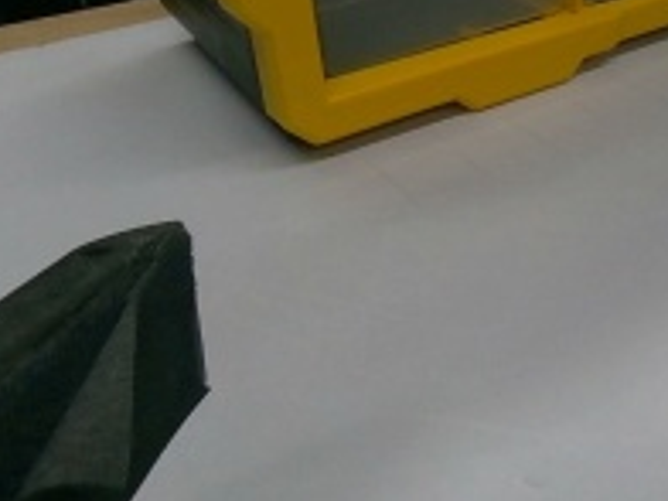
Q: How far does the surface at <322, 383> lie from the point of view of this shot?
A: about 190 millimeters
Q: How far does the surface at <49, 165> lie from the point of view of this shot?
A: about 296 millimeters
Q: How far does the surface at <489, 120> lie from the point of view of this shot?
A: about 284 millimeters
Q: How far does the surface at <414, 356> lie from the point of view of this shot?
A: about 192 millimeters
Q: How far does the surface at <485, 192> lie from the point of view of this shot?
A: about 246 millimeters
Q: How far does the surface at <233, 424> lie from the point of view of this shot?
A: about 185 millimeters
